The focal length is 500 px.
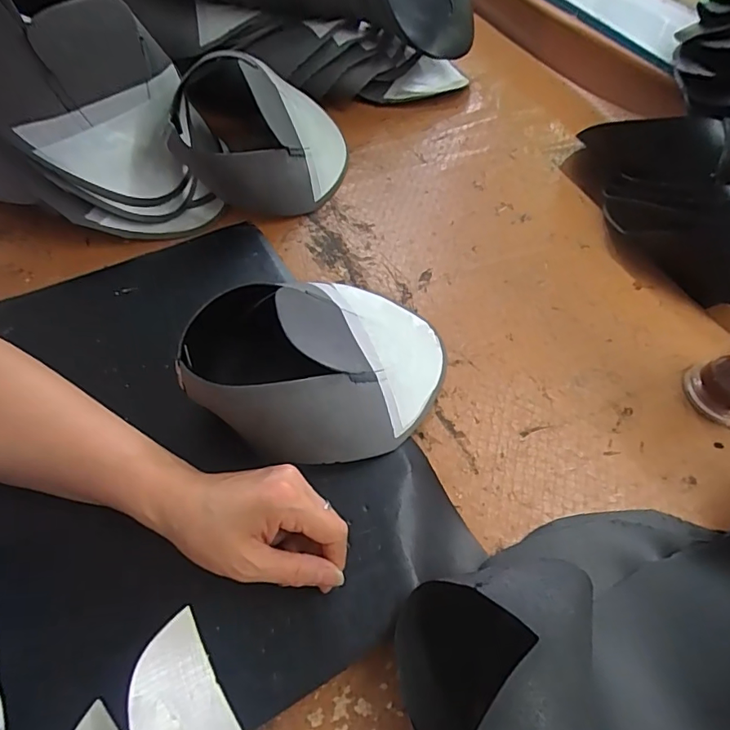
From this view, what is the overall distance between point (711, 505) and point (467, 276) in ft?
1.024

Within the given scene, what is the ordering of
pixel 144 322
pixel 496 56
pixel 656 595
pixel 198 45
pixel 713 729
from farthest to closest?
pixel 496 56
pixel 198 45
pixel 144 322
pixel 656 595
pixel 713 729

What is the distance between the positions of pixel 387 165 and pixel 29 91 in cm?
38.4

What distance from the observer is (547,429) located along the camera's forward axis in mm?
456

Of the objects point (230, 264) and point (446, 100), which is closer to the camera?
point (230, 264)

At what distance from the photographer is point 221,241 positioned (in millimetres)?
522

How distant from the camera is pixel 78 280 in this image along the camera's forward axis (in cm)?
47.4

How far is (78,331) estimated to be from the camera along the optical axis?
443mm

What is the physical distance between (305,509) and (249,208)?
37.4cm

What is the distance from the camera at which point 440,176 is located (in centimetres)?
64.0

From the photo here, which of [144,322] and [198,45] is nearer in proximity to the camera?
[144,322]

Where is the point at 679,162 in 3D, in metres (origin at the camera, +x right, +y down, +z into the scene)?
(0.353, -0.228, 0.565)

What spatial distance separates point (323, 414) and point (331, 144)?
1.318 ft

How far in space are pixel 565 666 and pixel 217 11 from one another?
75.6 centimetres

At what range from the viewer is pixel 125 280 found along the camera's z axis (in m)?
0.481

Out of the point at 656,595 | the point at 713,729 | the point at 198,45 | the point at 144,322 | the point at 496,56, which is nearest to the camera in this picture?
the point at 713,729

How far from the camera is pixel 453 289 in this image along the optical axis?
1.771ft

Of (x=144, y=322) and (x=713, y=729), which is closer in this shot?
(x=713, y=729)

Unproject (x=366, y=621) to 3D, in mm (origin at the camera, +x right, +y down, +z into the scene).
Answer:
(1, 177, 342)

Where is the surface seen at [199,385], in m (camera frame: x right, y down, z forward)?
(-0.117, 0.014, 0.351)

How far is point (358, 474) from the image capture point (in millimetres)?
391

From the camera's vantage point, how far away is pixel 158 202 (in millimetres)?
528

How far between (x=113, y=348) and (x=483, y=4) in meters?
0.891
